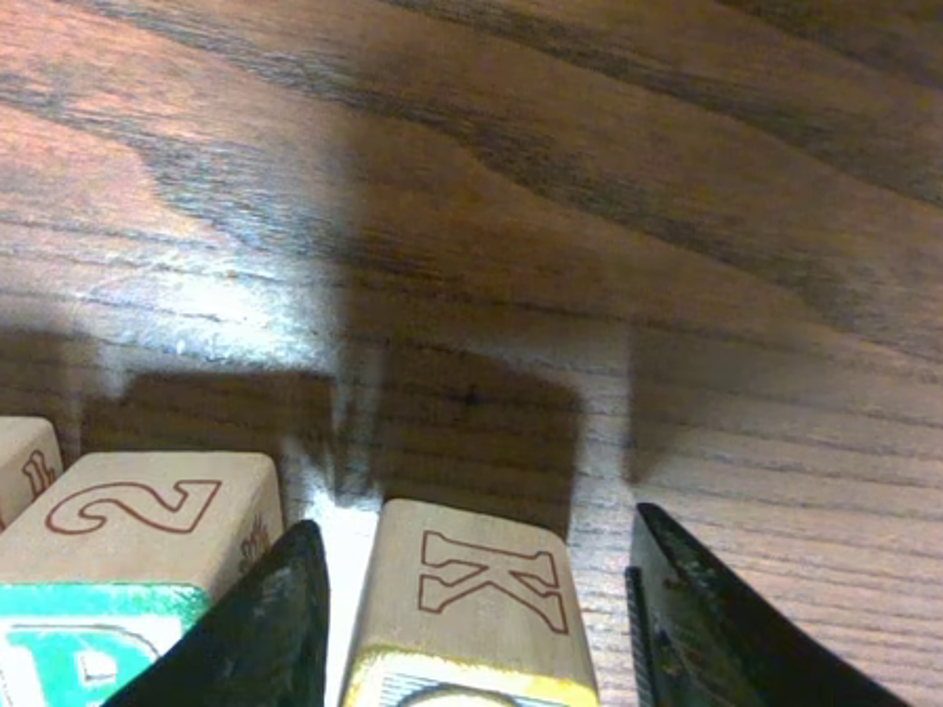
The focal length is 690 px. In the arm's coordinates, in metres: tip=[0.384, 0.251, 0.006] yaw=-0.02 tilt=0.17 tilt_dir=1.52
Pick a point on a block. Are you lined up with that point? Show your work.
Block: pixel (472, 634)
Where the gripper would land: (461, 575)
Gap right in the image ≈ 0.002 m
Gap up in the image ≈ 0.003 m
Image right, in the arm's axes = (cos(yaw), sin(yaw)) = (cos(-0.02), sin(-0.02)) = (1.000, -0.020)
Image up, in the arm's axes = (-sin(yaw), cos(yaw)) = (0.020, 1.000)
Move = gap right × image right + gap up × image up = 0.002 × (1.000, -0.020) + 0.003 × (0.020, 1.000) = (0.002, 0.003) m
Goal = tip + move = (0.384, 0.251) + (0.002, 0.003) = (0.386, 0.254) m
Distance to move = √(0.002² + 0.003²) = 0.004 m
Lined up (within 0.02 m)? 0.004 < 0.02, so yes
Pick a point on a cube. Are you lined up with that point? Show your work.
Cube: pixel (74, 602)
Where the gripper would land: (461, 575)
Gap right in the image ≈ -0.043 m
Gap up in the image ≈ 0.008 m, after correcting for the viewing angle (in raw pixels, the point is below the landing spot)
Image right, in the arm's axes = (cos(yaw), sin(yaw)) = (cos(-0.02), sin(-0.02)) = (1.000, -0.020)
Image up, in the arm's axes = (-sin(yaw), cos(yaw)) = (0.020, 1.000)
Move = gap right × image right + gap up × image up = -0.043 × (1.000, -0.020) + 0.008 × (0.020, 1.000) = (-0.043, 0.009) m
Goal = tip + move = (0.384, 0.251) + (-0.043, 0.009) = (0.341, 0.260) m
Distance to move = √((-0.043)² + 0.009²) = 0.044 m
Lined up (within 0.02 m)? 0.044 ≥ 0.02, so no
